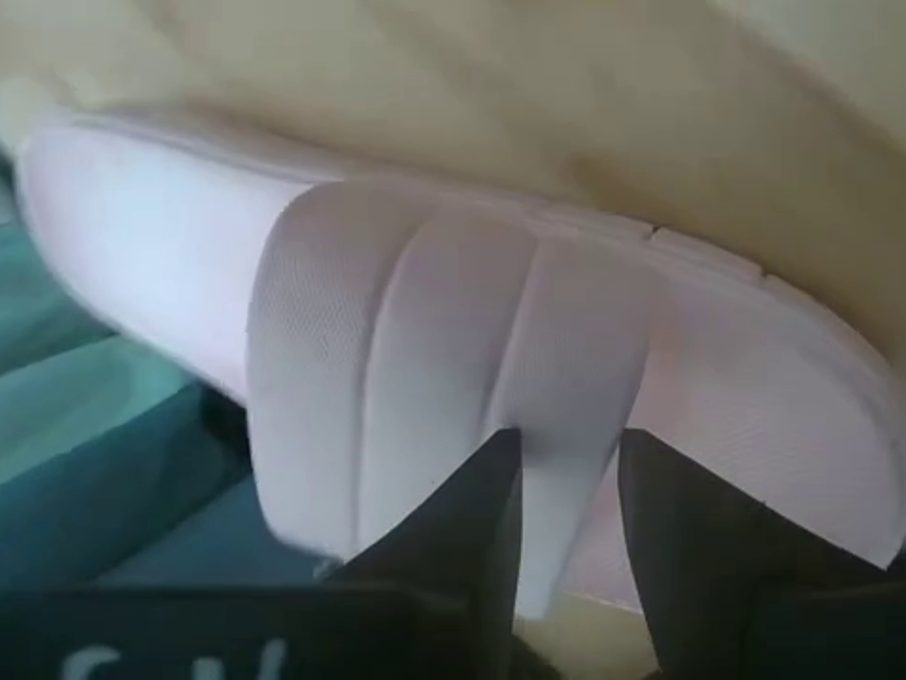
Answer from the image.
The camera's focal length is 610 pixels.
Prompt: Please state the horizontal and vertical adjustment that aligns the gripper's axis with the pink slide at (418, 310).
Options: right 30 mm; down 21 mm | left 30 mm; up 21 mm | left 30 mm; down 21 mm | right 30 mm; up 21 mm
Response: left 30 mm; up 21 mm

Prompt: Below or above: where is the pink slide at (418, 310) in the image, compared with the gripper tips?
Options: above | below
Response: above

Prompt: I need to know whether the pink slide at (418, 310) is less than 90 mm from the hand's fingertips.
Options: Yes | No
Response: Yes

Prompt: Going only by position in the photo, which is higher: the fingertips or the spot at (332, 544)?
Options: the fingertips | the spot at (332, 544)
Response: the fingertips

